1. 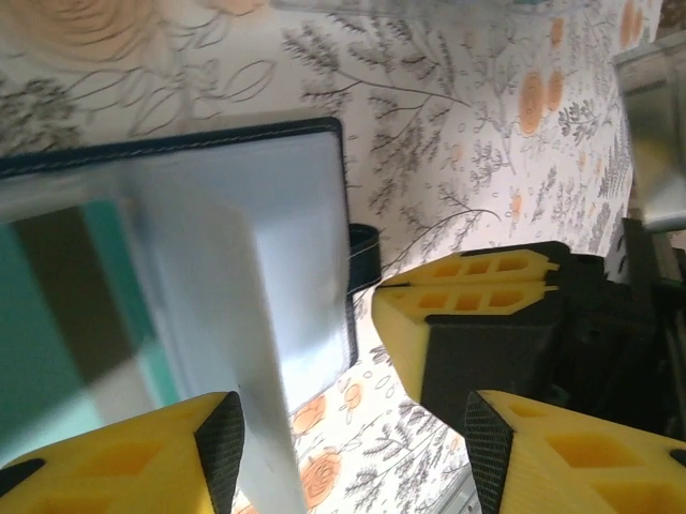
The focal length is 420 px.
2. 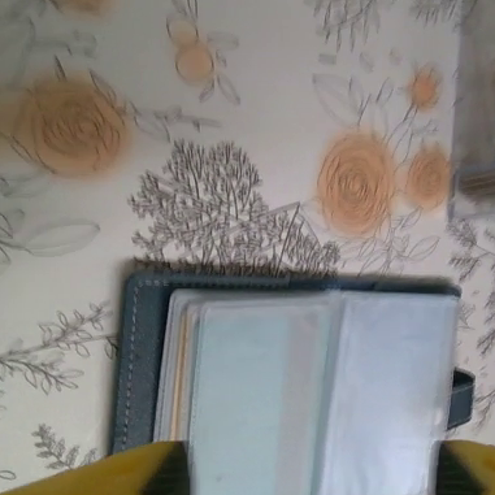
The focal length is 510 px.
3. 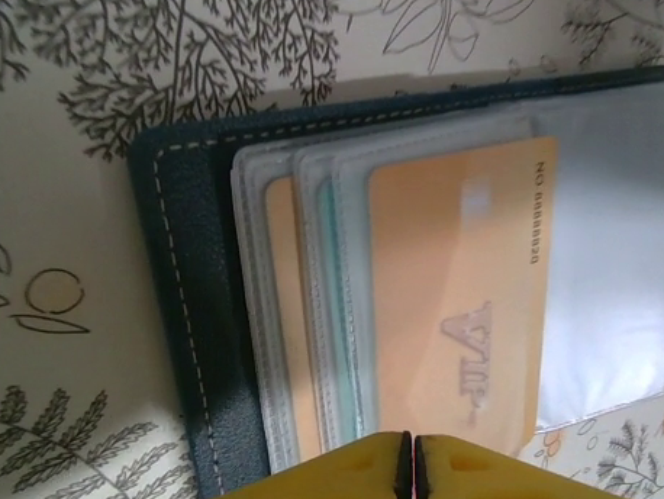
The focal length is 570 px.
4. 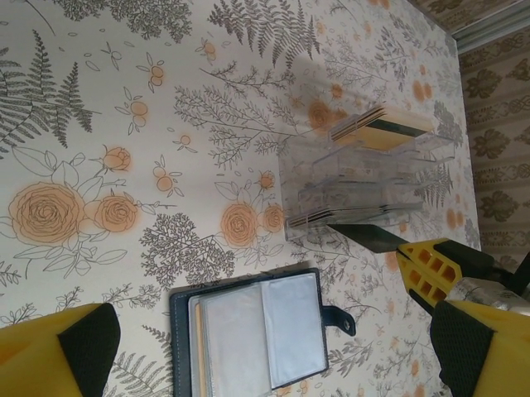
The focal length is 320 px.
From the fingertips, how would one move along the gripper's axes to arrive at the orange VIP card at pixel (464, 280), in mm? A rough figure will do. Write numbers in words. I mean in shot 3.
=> Eleven millimetres to the right, thirteen millimetres up, thirty-eight millimetres forward
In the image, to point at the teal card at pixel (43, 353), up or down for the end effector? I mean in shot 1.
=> Up
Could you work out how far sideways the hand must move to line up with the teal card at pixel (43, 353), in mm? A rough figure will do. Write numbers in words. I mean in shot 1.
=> Sixty-nine millimetres to the left
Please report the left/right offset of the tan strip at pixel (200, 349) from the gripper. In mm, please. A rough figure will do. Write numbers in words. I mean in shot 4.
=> Fifty-four millimetres to the left
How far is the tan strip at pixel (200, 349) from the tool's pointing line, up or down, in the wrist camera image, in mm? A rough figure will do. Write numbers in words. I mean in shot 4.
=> One hundred forty-two millimetres down
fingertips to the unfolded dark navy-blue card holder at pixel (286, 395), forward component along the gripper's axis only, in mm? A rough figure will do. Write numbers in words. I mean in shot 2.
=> Seventy-eight millimetres
